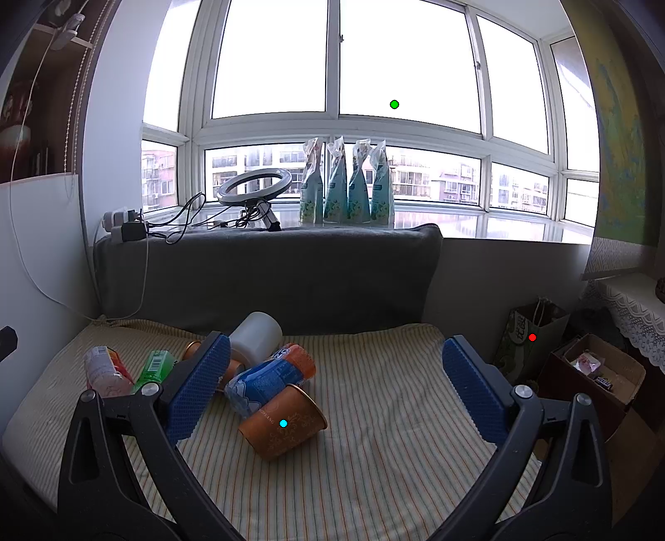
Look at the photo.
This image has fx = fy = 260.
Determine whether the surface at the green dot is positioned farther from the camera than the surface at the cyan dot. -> yes
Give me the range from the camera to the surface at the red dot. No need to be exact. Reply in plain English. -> Its depth is about 48 cm.
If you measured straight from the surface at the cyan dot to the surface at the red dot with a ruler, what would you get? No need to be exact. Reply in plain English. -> approx 61 cm
